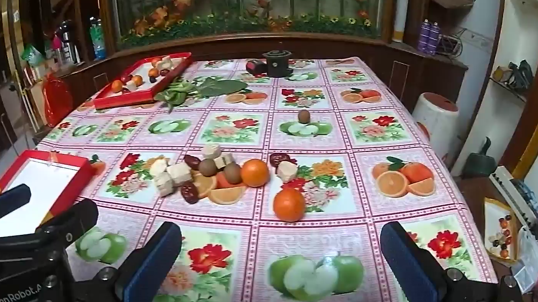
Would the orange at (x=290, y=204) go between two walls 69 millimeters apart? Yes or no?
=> yes
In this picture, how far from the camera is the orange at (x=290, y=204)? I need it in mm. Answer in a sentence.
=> The orange at (x=290, y=204) lies at roughly 214 millimeters from the camera.
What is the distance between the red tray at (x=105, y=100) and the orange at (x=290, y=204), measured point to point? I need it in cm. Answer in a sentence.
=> The vector from the red tray at (x=105, y=100) to the orange at (x=290, y=204) has a length of 49.5 centimeters.
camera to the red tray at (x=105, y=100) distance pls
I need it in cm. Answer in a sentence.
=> The camera sees the red tray at (x=105, y=100) at a depth of 42.5 centimeters.
